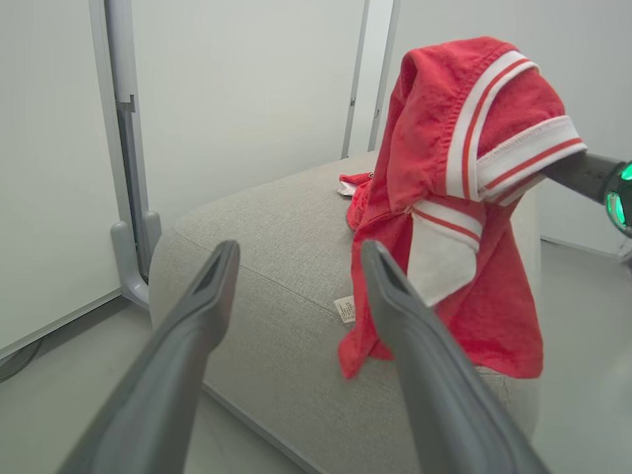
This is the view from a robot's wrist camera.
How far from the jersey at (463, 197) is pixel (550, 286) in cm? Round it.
about 112 cm

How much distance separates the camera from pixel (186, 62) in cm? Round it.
about 70 cm

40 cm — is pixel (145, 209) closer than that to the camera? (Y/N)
N

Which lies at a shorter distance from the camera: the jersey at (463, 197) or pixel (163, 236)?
the jersey at (463, 197)

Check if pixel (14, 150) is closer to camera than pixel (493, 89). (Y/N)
N

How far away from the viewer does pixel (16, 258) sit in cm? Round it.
about 54 cm

